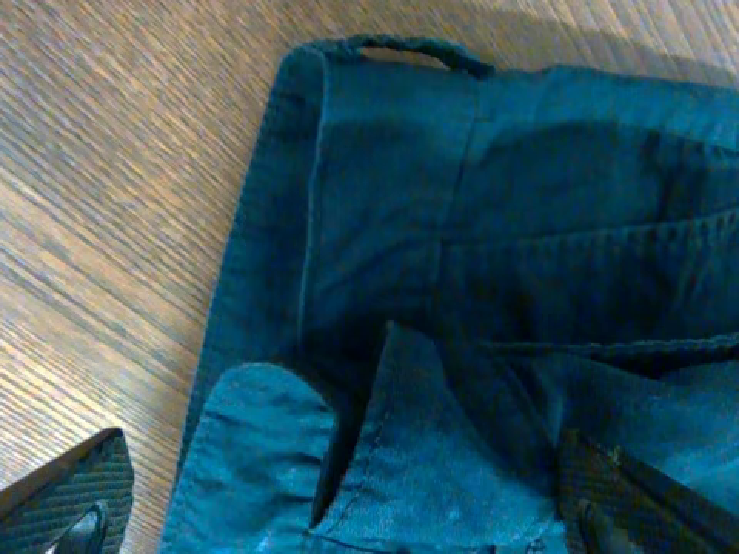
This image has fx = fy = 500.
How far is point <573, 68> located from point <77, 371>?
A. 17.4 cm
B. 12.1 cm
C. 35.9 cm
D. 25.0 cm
A.
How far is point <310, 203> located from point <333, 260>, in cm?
1.8 cm.
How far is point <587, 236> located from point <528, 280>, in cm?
2.6 cm.
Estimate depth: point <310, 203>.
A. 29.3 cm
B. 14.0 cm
B.
